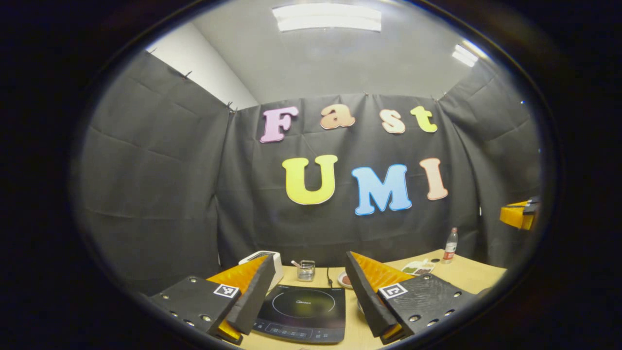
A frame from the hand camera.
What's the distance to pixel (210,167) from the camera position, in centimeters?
98.7 centimeters
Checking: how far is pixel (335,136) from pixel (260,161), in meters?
0.564 meters
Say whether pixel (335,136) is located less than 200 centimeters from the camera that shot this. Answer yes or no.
Yes
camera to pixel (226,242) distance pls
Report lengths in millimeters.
913 millimeters
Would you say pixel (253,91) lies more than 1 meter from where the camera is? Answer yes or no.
Yes
